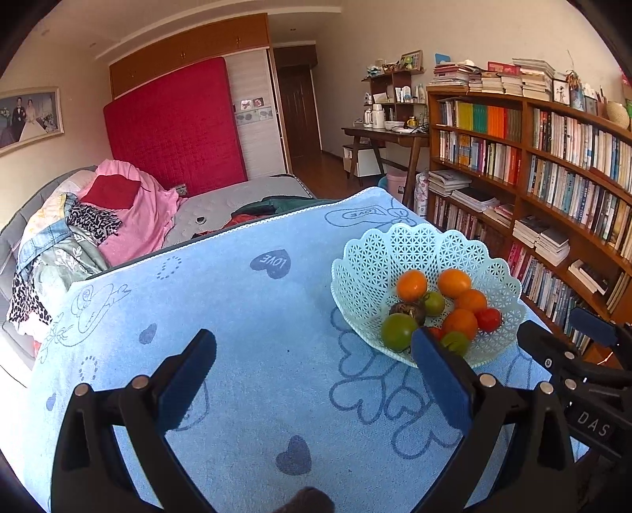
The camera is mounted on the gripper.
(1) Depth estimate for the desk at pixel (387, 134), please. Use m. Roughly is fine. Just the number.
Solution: 1.63
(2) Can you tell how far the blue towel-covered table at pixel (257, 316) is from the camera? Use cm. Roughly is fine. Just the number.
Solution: 29
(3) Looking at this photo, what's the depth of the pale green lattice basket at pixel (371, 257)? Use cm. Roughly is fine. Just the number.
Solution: 30
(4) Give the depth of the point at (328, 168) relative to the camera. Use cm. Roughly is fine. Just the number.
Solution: 374
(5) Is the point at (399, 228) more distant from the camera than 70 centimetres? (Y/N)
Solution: N
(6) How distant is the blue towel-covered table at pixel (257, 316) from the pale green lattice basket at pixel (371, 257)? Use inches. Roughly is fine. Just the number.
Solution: 6
